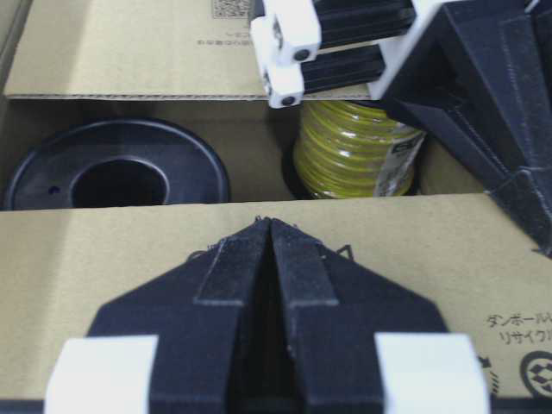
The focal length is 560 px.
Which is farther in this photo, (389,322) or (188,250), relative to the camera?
(188,250)

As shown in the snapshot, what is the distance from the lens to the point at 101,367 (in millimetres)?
75

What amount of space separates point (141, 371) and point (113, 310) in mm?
18

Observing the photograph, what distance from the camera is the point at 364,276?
0.102 metres

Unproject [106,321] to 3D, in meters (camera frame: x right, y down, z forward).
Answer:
(-0.026, 0.017, 0.088)

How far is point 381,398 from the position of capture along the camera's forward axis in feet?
0.236

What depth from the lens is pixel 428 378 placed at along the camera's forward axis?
2.94 inches

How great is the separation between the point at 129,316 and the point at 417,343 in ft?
0.145

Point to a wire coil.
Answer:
(359, 157)

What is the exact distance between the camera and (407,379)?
75mm

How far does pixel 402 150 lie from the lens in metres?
0.186

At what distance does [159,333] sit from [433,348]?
0.040 metres

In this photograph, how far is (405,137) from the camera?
181 mm

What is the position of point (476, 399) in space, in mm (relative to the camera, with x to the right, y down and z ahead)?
(26, 23, 70)

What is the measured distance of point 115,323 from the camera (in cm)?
8.6
